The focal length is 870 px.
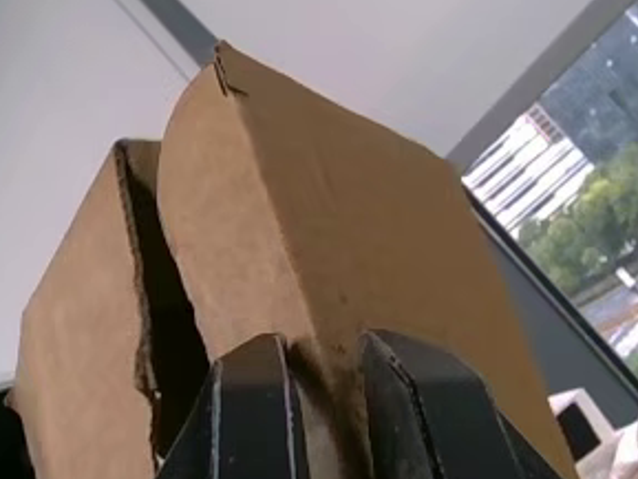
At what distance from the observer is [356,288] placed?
11.1 centimetres

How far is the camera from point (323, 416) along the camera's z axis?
0.315 feet

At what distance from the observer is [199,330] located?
0.395 ft

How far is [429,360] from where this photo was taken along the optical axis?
86mm

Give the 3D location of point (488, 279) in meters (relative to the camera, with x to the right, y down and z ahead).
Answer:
(0.030, 0.007, 0.157)

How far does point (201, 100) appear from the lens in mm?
118

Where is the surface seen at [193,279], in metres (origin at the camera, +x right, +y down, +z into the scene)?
(-0.018, 0.006, 0.119)

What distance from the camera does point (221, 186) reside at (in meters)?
0.114

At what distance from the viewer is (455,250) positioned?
0.148m

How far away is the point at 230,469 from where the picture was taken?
6.8 centimetres

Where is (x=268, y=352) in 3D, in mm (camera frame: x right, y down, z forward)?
(-5, 11, 86)

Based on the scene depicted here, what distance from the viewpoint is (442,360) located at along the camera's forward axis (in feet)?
0.282
